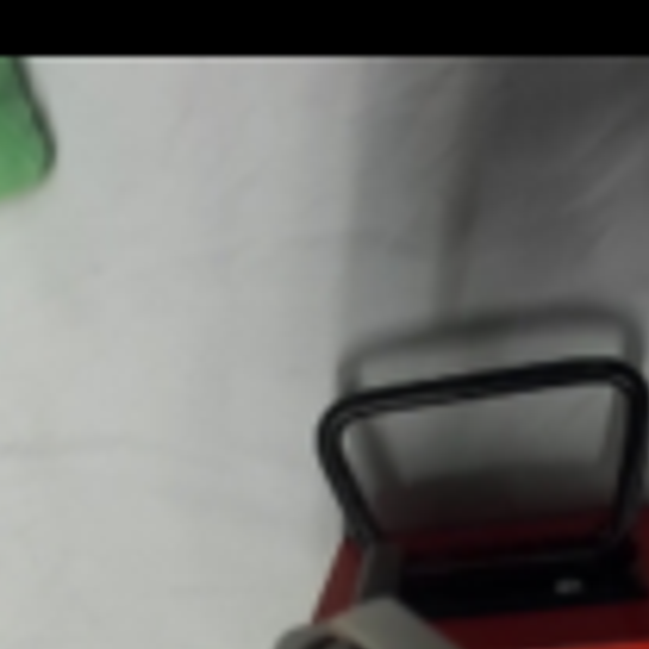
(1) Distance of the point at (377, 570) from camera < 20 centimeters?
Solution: yes
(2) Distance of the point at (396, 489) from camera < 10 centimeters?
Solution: no
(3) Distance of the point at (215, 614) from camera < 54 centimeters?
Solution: yes
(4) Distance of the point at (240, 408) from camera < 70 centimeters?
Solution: yes
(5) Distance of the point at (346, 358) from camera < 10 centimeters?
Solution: no
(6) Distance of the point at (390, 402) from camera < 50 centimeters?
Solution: yes
